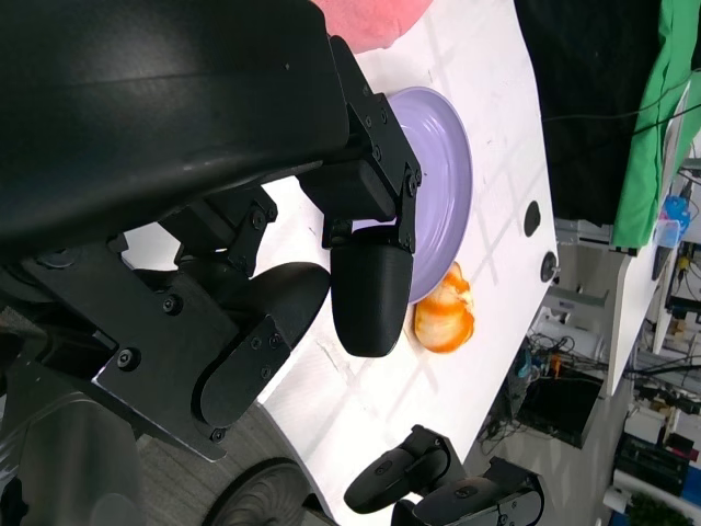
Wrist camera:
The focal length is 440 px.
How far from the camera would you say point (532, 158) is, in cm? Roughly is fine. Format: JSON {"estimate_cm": 64}
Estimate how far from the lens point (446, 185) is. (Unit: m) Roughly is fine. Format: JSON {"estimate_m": 0.46}
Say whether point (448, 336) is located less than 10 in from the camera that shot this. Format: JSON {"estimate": false}
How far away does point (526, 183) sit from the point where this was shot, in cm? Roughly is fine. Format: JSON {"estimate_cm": 64}
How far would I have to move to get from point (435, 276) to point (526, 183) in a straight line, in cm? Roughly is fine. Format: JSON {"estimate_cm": 28}
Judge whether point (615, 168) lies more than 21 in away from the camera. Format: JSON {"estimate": true}
